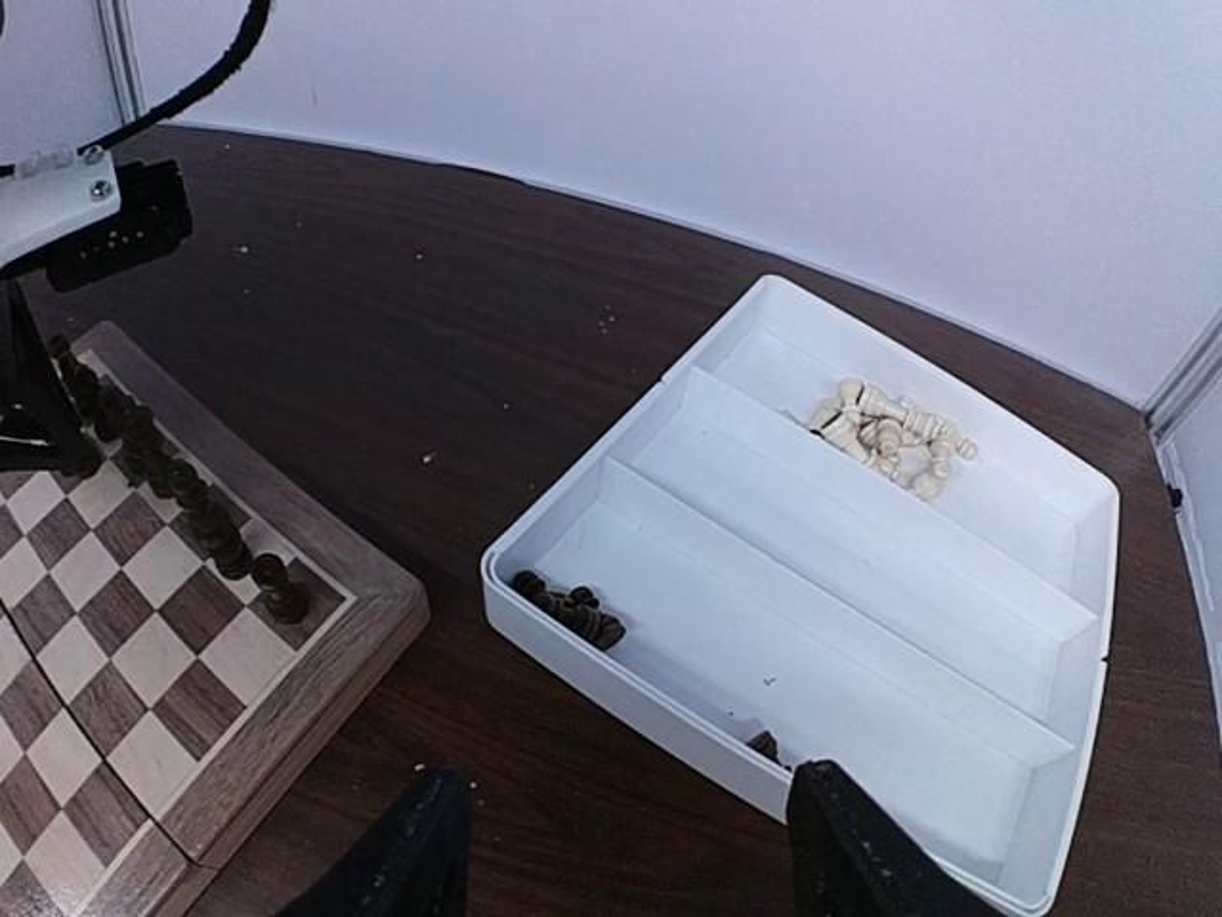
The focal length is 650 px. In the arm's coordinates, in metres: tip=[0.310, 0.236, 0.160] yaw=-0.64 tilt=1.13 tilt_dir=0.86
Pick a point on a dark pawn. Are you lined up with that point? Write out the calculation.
Dark pawn: at (287, 600)
Spot straight below the gripper: (577, 867)
Gap right in the picture: about -0.114 m
Gap up in the picture: about 0.082 m
Picture right, in the arm's axes = (cos(yaw), sin(yaw)) = (cos(-0.64), sin(-0.64)) = (0.802, -0.597)
Picture up, in the arm's axes = (-sin(yaw), cos(yaw)) = (0.597, 0.802)
Move = gap right * picture right + gap up * picture up = -0.114 * (0.802, -0.597) + 0.082 * (0.597, 0.802) = (-0.042, 0.134) m
New position = tip + move = (0.310, 0.236) + (-0.042, 0.134) = (0.268, 0.370) m
Distance to move = sqrt((-0.042)^2 + 0.134^2) = 0.140 m
Lined up (within 0.02 m)? 0.140 >= 0.02, so no
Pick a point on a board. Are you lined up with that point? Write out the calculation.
Board: at (163, 707)
Spot straight below the gripper: (577, 867)
Gap right in the picture: about -0.161 m
Gap up in the picture: about 0.034 m
Picture right, in the arm's axes = (cos(yaw), sin(yaw)) = (cos(-0.64), sin(-0.64)) = (0.802, -0.597)
Picture up, in the arm's axes = (-sin(yaw), cos(yaw)) = (0.597, 0.802)
Move = gap right * picture right + gap up * picture up = -0.161 * (0.802, -0.597) + 0.034 * (0.597, 0.802) = (-0.109, 0.123) m
New position = tip + move = (0.310, 0.236) + (-0.109, 0.123) = (0.201, 0.359) m
Distance to move = sqrt((-0.109)^2 + 0.123^2) = 0.164 m
Lined up (within 0.02 m)? 0.164 >= 0.02, so no
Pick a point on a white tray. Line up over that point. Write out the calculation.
White tray: at (783, 583)
Spot straight below the gripper: (577, 867)
Gap right in the picture: about 0.085 m
Gap up in the picture: about 0.115 m
Picture right, in the arm's axes = (cos(yaw), sin(yaw)) = (cos(-0.64), sin(-0.64)) = (0.802, -0.597)
Picture up, in the arm's axes = (-sin(yaw), cos(yaw)) = (0.597, 0.802)
Move = gap right * picture right + gap up * picture up = 0.085 * (0.802, -0.597) + 0.115 * (0.597, 0.802) = (0.137, 0.041) m
New position = tip + move = (0.310, 0.236) + (0.137, 0.041) = (0.447, 0.277) m
Distance to move = sqrt(0.137^2 + 0.041^2) = 0.143 m
Lined up before moving (within 0.02 m)? 0.143 >= 0.02, so no
